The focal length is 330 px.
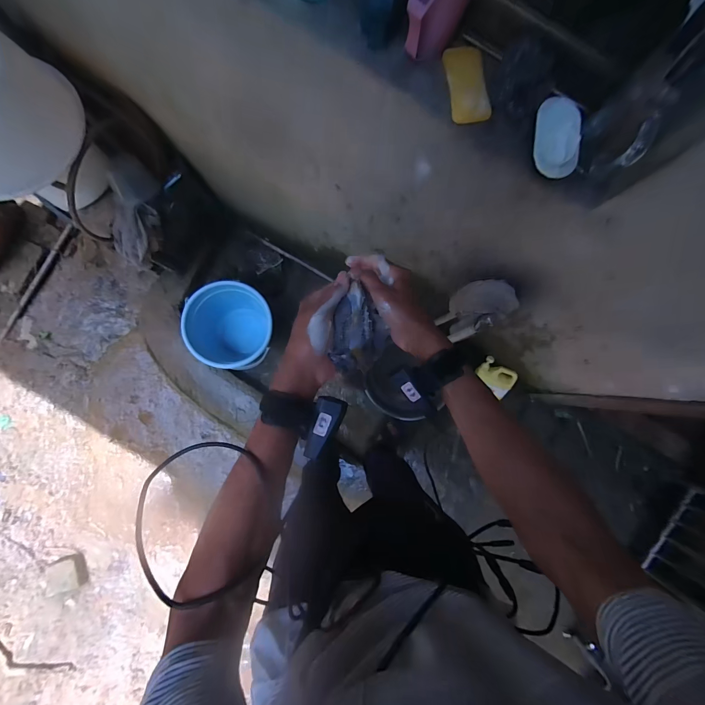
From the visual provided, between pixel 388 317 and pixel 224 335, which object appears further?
pixel 224 335

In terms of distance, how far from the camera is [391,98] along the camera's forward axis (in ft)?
1.591

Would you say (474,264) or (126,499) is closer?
(474,264)

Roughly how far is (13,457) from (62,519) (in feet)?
1.080

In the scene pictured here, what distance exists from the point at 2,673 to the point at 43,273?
1.583 metres

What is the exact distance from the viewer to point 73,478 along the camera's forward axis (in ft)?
4.571

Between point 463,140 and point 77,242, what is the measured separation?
1731 mm

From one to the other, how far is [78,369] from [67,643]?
1063mm

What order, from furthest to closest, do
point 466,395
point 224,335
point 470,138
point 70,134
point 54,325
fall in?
point 54,325, point 224,335, point 70,134, point 470,138, point 466,395

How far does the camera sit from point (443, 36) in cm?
44.9

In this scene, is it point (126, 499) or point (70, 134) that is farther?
point (126, 499)

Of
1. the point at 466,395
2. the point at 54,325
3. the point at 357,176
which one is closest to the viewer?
the point at 466,395

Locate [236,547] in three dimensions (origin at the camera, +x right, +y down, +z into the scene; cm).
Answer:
(-11.0, 18.5, 31.0)

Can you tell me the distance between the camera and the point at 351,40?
0.470m

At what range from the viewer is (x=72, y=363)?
4.696 feet

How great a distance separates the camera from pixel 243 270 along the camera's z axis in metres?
1.504

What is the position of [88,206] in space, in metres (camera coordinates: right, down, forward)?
(-0.834, -0.461, 1.033)

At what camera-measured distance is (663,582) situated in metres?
1.226

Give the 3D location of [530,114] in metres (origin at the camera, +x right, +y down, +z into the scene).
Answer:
(0.245, -0.327, 0.451)

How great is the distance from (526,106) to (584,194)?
0.144 m

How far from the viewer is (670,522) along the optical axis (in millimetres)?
1289

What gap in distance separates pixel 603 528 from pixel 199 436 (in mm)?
1718

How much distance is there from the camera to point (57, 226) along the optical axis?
149.0 centimetres
